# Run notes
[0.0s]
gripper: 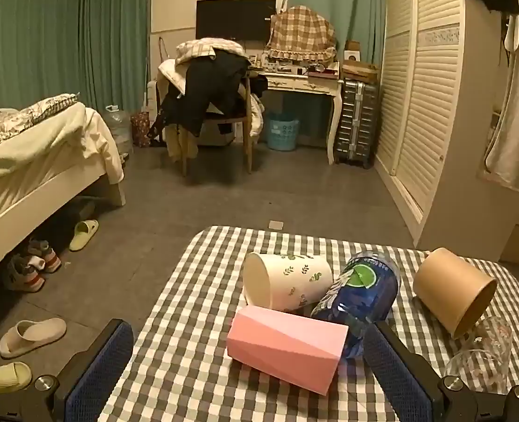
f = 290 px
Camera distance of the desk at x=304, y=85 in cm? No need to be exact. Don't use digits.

Two hundred eleven centimetres

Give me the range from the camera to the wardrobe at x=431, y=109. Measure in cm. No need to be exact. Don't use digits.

One hundred thirty-three centimetres

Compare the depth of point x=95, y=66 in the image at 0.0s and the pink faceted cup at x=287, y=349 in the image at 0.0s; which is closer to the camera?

The pink faceted cup at x=287, y=349 in the image at 0.0s

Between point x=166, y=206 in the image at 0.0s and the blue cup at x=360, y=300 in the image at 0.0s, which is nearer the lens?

The blue cup at x=360, y=300 in the image at 0.0s

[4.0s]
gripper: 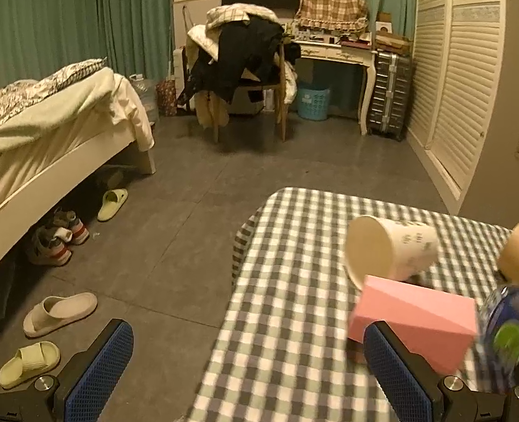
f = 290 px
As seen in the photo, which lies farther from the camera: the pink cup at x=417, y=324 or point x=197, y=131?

Point x=197, y=131

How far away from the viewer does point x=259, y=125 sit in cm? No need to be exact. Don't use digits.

Two hundred twenty-four centimetres

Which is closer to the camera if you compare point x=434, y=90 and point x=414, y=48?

Point x=434, y=90

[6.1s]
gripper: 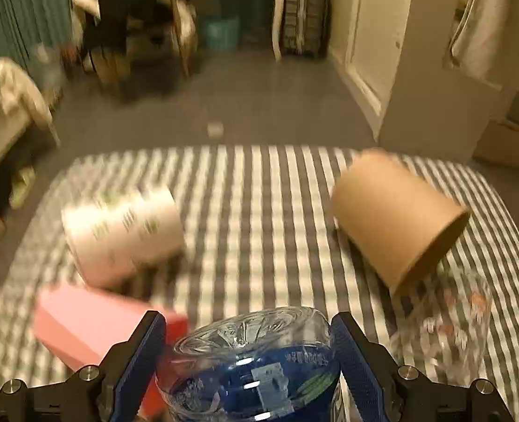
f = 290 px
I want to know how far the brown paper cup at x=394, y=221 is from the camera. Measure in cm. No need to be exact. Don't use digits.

Seventeen centimetres

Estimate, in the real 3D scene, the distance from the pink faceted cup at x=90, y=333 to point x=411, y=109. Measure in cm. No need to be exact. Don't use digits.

One hundred thirty-four centimetres

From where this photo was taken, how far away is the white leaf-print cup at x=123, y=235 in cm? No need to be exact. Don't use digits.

Eighteen centimetres

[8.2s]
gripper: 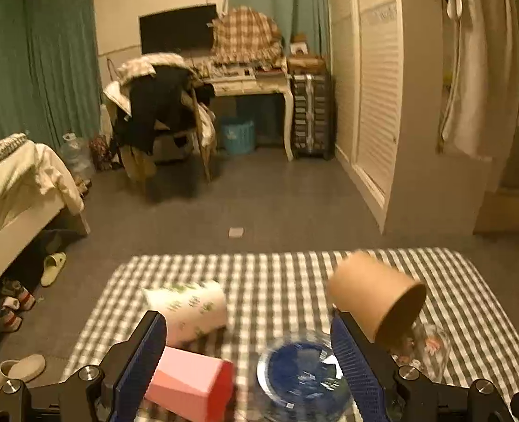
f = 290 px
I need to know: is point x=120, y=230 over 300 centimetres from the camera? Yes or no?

No

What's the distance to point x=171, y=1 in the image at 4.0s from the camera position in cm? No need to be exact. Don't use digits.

Two hundred thirty-four centimetres

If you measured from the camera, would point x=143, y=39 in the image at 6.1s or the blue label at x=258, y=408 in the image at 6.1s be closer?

The blue label at x=258, y=408 in the image at 6.1s

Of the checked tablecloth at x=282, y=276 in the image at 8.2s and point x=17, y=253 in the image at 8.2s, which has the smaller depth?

The checked tablecloth at x=282, y=276 in the image at 8.2s

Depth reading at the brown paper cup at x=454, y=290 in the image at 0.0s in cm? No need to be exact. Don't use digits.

Twenty-six centimetres

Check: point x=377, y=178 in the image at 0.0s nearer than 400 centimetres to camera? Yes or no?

Yes

